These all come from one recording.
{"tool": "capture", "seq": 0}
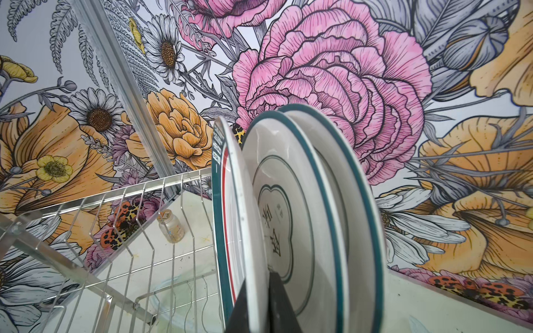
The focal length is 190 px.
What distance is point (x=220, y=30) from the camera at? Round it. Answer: approx. 13 inches
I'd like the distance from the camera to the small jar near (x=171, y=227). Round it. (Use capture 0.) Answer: approx. 19 inches
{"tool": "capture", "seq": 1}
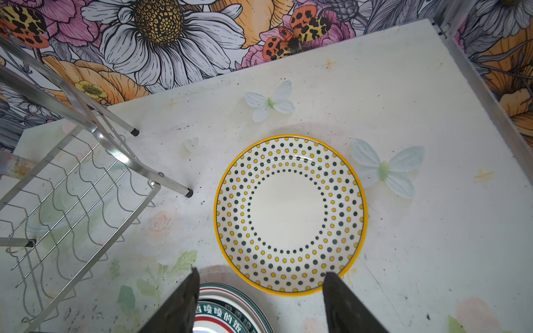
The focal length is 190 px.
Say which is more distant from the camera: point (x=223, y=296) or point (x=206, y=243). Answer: point (x=206, y=243)
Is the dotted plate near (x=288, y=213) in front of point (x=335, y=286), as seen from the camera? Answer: no
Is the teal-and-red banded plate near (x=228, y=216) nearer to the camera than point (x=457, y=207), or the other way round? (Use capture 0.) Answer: the teal-and-red banded plate near (x=228, y=216)
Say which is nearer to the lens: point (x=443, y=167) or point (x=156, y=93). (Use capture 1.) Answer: point (x=443, y=167)
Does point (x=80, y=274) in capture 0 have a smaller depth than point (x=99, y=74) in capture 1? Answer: yes
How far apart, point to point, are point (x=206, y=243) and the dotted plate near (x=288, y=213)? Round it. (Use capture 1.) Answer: approx. 6 inches
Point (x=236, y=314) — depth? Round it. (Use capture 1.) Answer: approx. 10 inches
